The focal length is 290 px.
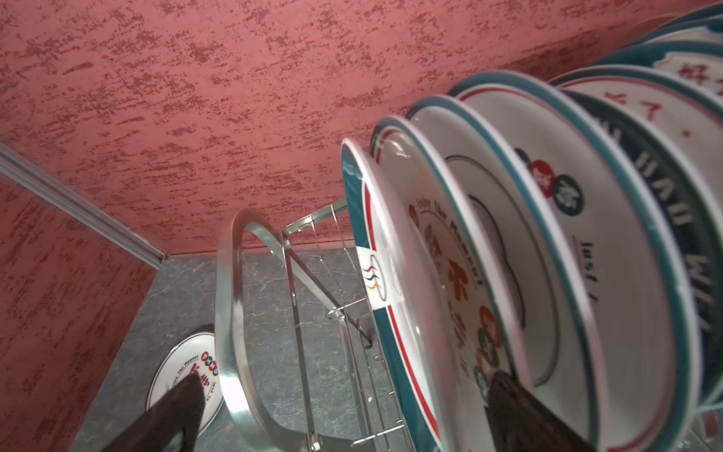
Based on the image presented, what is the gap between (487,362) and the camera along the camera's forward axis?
5.70 inches

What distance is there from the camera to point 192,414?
0.286 feet

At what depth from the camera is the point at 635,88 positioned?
147 mm

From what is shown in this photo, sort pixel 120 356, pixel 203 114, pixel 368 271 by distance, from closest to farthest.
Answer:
pixel 368 271, pixel 203 114, pixel 120 356

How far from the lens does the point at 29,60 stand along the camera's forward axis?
0.39 m

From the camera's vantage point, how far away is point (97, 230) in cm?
70.8

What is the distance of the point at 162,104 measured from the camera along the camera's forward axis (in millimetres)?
433

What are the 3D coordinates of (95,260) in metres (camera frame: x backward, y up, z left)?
(-0.704, -0.083, 0.692)

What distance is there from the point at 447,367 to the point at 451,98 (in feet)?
0.34

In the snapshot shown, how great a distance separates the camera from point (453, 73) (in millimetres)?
374

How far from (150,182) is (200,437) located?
489 mm

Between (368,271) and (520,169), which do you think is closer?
(520,169)

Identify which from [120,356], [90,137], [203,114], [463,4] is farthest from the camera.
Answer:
[120,356]

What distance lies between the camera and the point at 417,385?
0.718 feet

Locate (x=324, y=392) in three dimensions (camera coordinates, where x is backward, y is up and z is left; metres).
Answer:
(-0.515, -0.277, 0.068)

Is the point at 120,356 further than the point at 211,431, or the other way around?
the point at 120,356

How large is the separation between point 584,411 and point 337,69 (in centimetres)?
38.5

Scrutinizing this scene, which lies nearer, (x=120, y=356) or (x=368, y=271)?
(x=368, y=271)

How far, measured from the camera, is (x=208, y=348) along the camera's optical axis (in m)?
0.61

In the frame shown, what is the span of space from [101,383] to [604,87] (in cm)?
104.7

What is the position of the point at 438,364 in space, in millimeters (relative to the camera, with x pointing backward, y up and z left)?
(-100, -44, -26)

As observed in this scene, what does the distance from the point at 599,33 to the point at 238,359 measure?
0.45 metres

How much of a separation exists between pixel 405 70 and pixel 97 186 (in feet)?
2.33
